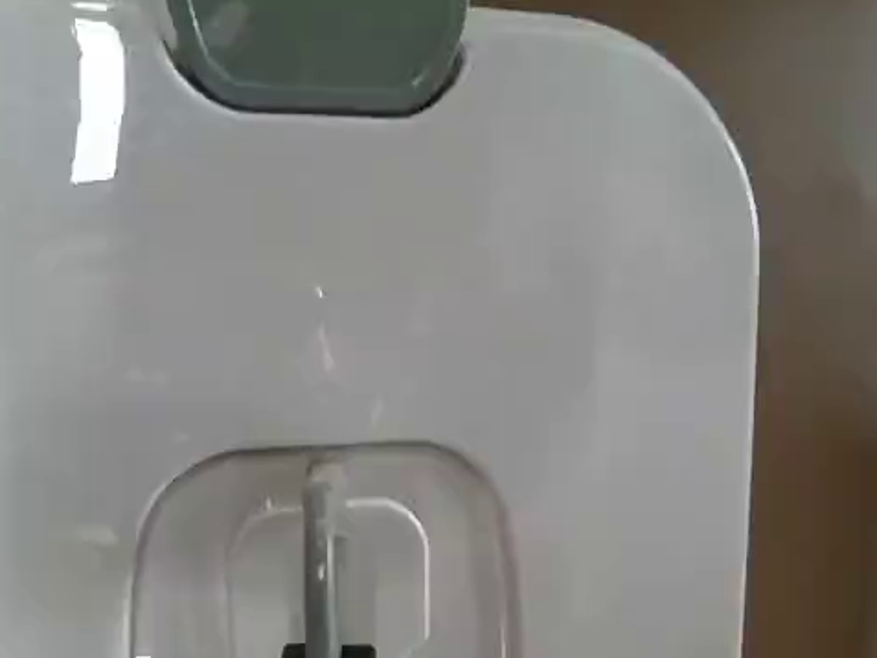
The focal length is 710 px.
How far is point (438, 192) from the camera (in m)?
0.160
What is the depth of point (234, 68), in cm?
14.7
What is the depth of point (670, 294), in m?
0.176
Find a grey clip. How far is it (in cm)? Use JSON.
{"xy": [317, 37], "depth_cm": 14.9}
